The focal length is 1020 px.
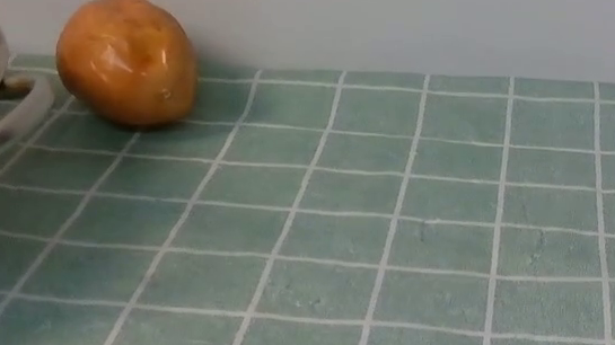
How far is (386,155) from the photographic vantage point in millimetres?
515

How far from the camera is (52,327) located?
0.411m

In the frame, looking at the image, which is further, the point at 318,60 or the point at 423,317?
the point at 318,60

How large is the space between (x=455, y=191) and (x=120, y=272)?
0.155 meters

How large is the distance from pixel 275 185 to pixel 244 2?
0.454ft

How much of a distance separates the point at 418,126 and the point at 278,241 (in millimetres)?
123

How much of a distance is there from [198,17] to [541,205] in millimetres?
241

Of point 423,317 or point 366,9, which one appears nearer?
point 423,317

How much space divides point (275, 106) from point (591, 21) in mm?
180

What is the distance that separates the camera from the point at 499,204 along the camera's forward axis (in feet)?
1.536

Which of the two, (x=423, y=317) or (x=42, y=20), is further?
(x=42, y=20)

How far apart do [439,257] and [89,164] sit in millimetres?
190

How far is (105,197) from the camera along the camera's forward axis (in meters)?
0.496

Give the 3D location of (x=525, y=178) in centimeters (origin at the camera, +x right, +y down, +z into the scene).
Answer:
(10.5, 0.3, 48.7)

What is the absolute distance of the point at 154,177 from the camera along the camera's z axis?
0.511 metres

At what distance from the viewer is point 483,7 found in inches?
22.06

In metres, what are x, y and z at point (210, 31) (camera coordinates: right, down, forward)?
(-0.054, -0.081, 0.605)

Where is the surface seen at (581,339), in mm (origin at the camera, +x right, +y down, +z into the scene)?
(103, 64, 377)

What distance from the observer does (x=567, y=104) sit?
0.550 m

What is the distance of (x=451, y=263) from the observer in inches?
16.88

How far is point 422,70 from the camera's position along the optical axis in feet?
1.934
